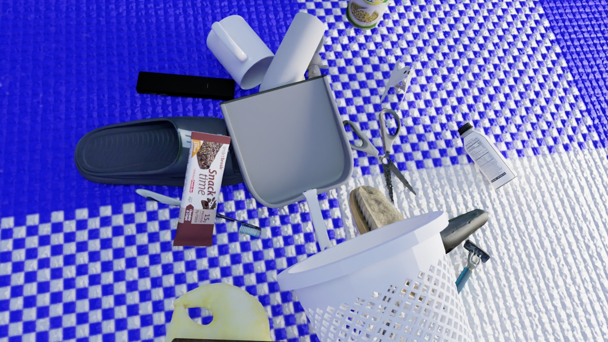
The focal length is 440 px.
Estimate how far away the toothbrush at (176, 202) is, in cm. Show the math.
Edges: (135, 191), (261, 233)
Actual span across the line of sight: about 19.0 cm
Apparent span = sqrt((261 - 135)^2 + (233 - 191)^2) = 133 px
Depth = focal length * actual span / apparent span = 440 * 19.0 / 133 = 62.9 cm
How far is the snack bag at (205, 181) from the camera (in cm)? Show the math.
Edges: (211, 133), (192, 246)
Actual span across the line of sight: about 15.5 cm
Apparent span = sqrt((211 - 192)^2 + (246 - 133)^2) = 115 px
Depth = focal length * actual span / apparent span = 440 * 15.5 / 115 = 59.3 cm
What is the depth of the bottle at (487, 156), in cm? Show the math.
Edges: (462, 125), (506, 183)
Actual span across the line of sight: about 11.8 cm
Apparent span = sqrt((506 - 462)^2 + (183 - 125)^2) = 73 px
Depth = focal length * actual span / apparent span = 440 * 11.8 / 73 = 71.1 cm
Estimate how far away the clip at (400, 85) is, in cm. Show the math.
Edges: (413, 67), (395, 110)
Actual span across the line of sight: about 7.9 cm
Apparent span = sqrt((413 - 395)^2 + (110 - 67)^2) = 47 px
Depth = focal length * actual span / apparent span = 440 * 7.9 / 47 = 74.0 cm
